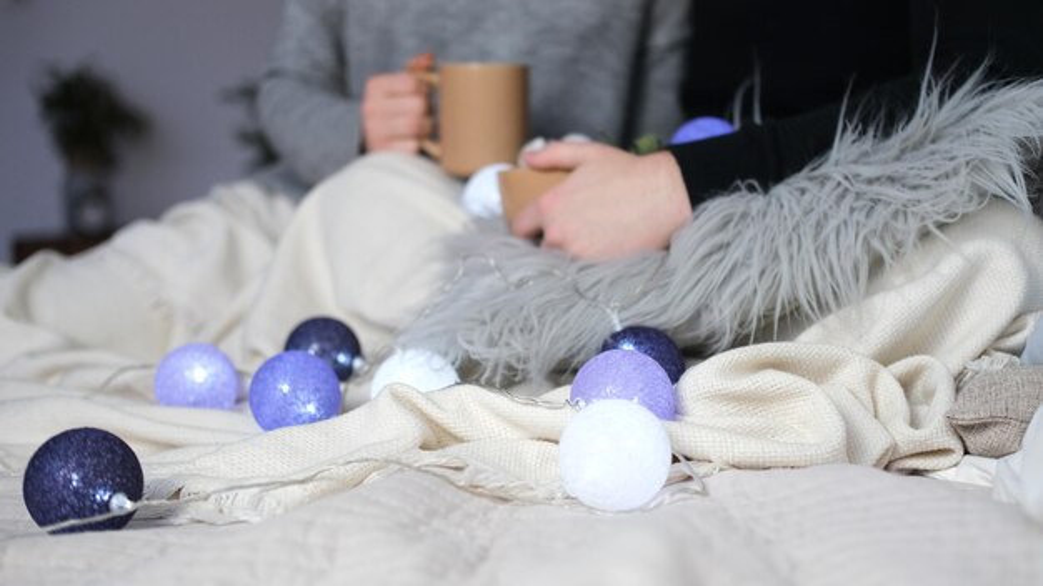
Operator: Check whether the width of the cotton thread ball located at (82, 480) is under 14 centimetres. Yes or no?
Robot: yes
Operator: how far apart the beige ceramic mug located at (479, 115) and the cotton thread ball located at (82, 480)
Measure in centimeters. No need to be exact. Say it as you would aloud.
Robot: fifty-seven centimetres
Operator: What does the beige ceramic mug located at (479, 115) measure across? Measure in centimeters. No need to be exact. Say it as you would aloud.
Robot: ten centimetres
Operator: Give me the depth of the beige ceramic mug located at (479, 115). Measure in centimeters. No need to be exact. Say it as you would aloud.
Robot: one hundred forty-four centimetres
